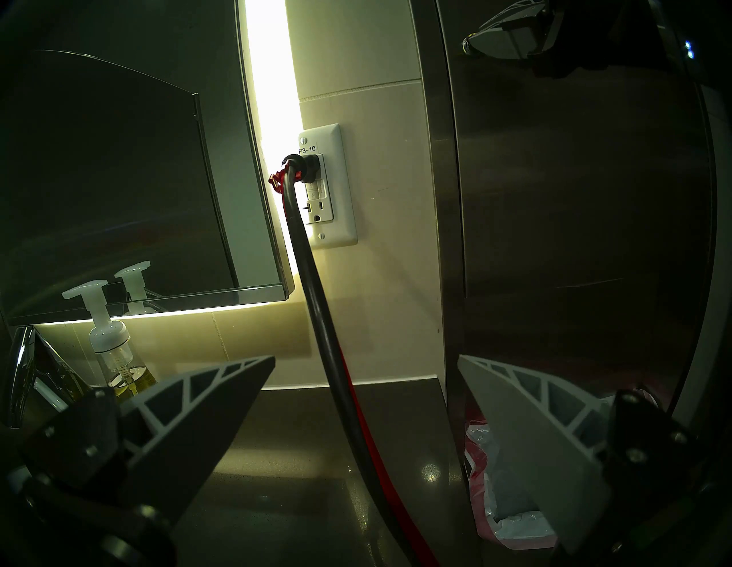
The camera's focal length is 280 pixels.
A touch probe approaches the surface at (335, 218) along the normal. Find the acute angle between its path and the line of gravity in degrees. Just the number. 88
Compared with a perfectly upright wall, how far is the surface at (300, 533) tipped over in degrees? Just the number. 90
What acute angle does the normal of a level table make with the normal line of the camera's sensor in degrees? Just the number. 71
